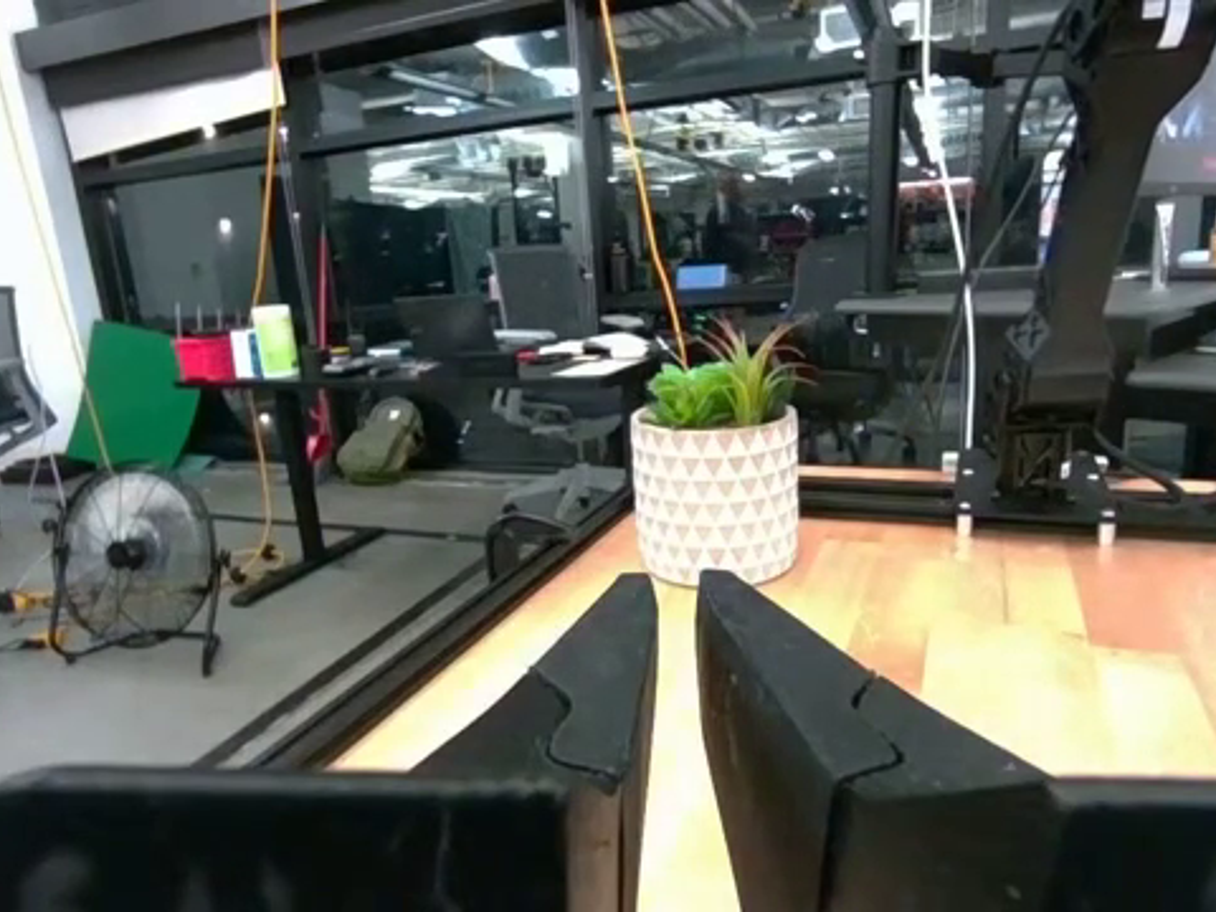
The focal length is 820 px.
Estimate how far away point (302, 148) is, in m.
3.522
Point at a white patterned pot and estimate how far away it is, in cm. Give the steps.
Position in the image: (715, 477)
Edge pixels: (637, 496), (796, 496)
Size in the image = 796 - 637 = 159 px
Actual size ≈ 12.3 cm
Depth = focal length * actual size / size in the image = 820 * 12.3 / 159 = 63.4 cm
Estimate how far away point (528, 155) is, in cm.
348.1
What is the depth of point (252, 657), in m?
2.271
